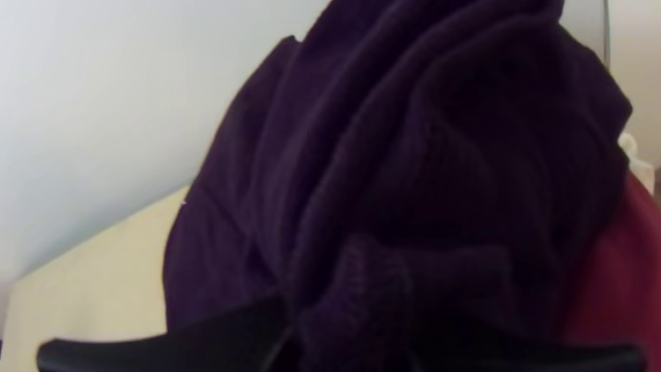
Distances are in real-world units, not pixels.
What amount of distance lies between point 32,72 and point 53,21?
0.10 m

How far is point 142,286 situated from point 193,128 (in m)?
0.25

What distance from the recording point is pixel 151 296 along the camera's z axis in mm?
509

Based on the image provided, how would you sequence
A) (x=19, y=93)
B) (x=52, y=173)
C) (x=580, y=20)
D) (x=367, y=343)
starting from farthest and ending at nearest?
1. (x=52, y=173)
2. (x=580, y=20)
3. (x=19, y=93)
4. (x=367, y=343)

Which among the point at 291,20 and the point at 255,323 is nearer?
the point at 255,323

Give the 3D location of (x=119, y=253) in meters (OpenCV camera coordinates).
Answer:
(-0.359, 0.113, 0.604)

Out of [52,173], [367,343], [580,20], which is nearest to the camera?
[367,343]

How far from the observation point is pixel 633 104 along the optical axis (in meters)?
0.67

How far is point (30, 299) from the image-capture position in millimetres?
727

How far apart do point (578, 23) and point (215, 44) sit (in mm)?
554

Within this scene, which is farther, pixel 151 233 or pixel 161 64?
pixel 151 233

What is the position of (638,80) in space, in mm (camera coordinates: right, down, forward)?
(630, -220, 616)

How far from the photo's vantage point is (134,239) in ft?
1.97

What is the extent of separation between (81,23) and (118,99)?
13.4cm

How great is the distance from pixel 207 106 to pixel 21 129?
1.112ft

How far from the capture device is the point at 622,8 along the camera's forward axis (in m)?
0.48

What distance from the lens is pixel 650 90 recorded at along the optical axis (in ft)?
2.10

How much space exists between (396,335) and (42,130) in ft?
2.23

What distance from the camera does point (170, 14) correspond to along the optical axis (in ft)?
1.43

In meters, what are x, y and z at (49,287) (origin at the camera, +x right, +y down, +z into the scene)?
(-0.623, 0.222, 0.696)

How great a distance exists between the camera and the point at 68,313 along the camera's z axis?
1.978 feet

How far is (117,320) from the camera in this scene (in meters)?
0.52
